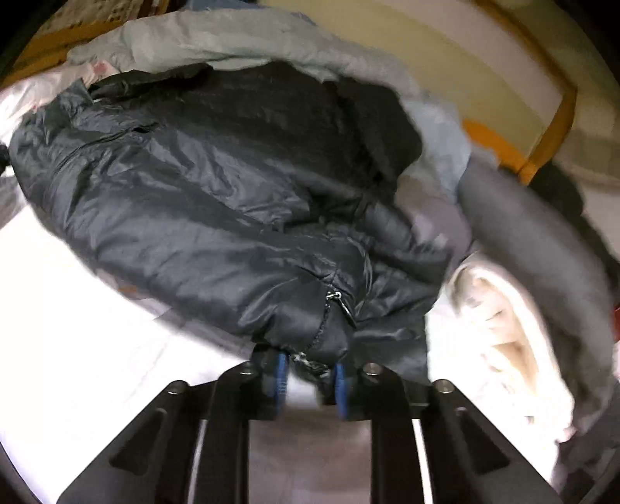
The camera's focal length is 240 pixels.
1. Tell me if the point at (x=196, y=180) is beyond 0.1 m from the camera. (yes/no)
yes
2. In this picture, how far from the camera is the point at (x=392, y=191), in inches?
approx. 12.5 in
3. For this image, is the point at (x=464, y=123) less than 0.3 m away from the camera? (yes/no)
no
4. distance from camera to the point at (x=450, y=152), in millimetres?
approx. 451 mm
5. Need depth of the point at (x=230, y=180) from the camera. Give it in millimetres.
approx. 186 mm
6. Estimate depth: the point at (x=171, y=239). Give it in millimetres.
approx. 114 mm
